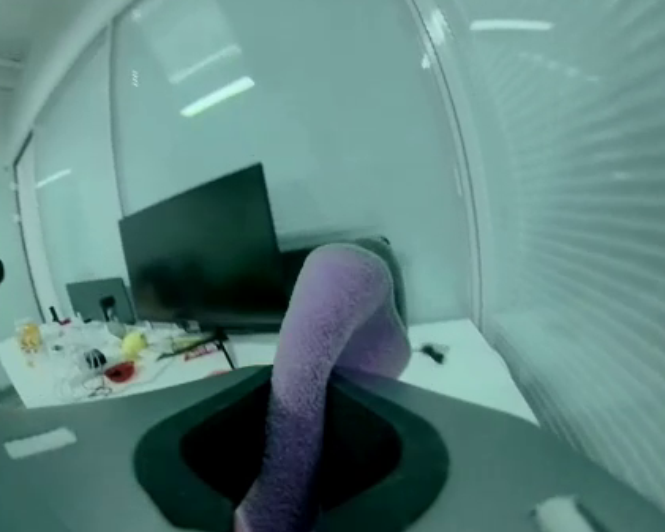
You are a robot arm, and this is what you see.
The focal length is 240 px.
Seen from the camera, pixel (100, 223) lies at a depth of 89.6 centimetres.
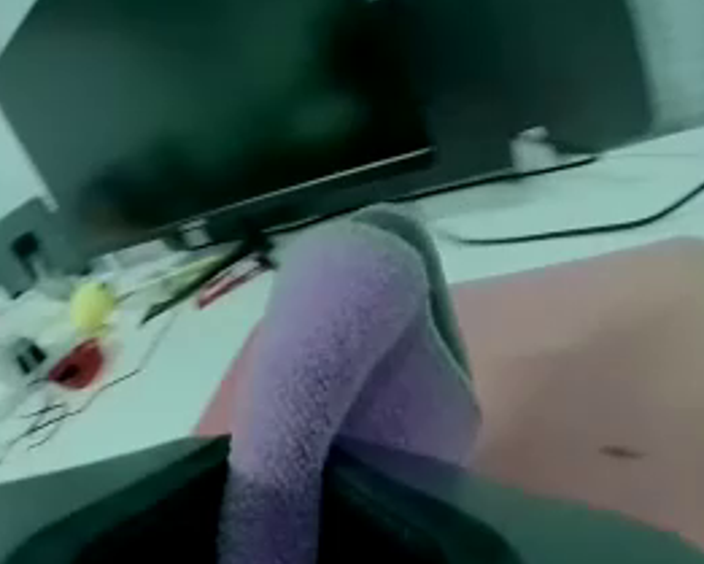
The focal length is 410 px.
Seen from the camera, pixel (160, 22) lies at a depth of 34.5 centimetres.
